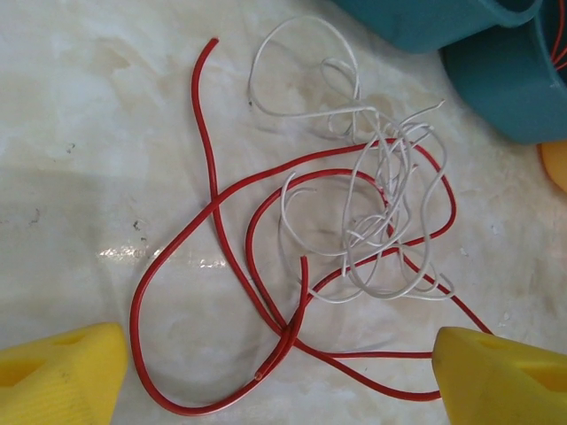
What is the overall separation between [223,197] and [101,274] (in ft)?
0.19

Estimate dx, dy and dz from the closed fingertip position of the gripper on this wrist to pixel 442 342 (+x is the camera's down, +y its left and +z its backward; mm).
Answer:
(-1, -42, 4)

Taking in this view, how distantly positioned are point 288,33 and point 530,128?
212 millimetres

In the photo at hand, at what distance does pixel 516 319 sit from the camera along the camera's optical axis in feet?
0.97

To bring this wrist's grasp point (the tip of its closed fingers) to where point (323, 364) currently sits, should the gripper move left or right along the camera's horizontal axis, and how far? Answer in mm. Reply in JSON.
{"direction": "right", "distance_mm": 24}

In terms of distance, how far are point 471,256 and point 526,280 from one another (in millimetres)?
93

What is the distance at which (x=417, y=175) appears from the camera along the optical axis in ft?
0.78

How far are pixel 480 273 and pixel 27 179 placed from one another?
29.6 cm

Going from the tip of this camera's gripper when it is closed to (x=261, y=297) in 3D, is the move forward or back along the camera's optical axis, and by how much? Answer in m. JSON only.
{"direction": "forward", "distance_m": 0.073}

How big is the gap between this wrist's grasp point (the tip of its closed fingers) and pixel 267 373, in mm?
79

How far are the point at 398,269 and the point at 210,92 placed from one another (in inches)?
6.01

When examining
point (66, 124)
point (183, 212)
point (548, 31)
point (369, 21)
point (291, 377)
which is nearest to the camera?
point (66, 124)

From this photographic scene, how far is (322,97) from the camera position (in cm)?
19.6

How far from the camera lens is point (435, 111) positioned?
9.99 inches

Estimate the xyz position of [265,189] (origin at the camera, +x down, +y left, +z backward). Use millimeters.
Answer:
(-13, 6, -172)

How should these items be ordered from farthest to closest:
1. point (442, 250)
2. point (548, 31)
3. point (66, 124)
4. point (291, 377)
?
point (548, 31)
point (442, 250)
point (291, 377)
point (66, 124)

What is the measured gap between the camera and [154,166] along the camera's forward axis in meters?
0.14

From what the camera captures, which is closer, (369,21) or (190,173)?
(190,173)

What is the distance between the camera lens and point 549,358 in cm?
7.2

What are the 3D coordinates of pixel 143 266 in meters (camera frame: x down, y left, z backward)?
(0.021, 0.054, -0.139)

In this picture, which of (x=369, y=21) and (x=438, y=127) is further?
(x=438, y=127)

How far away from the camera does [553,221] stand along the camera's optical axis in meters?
0.35

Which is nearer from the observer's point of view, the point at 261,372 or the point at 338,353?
the point at 261,372

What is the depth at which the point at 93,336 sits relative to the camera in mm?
82

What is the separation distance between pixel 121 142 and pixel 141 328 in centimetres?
7.5

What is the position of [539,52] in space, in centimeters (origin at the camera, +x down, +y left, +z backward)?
(-9.6, -15.5, -20.3)

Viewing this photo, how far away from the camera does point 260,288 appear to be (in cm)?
16.5
